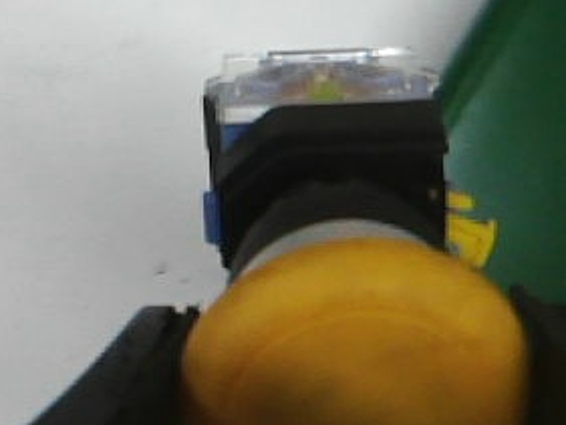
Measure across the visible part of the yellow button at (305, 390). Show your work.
True span ≈ 3.7 cm
Edge pixels: (184, 390), (526, 390)
Span in the image = 526 − 184 = 342 px
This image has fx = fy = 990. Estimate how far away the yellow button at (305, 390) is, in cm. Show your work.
Depth = focal length × true span ÷ span in the image = 990 × 3.7 ÷ 342 = 10.7 cm
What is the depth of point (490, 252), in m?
0.263
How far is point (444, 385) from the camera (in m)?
0.103
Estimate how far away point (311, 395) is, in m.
0.102
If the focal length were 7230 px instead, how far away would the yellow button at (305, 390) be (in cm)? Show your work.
Depth = focal length × true span ÷ span in the image = 7230 × 3.7 ÷ 342 = 78.2 cm
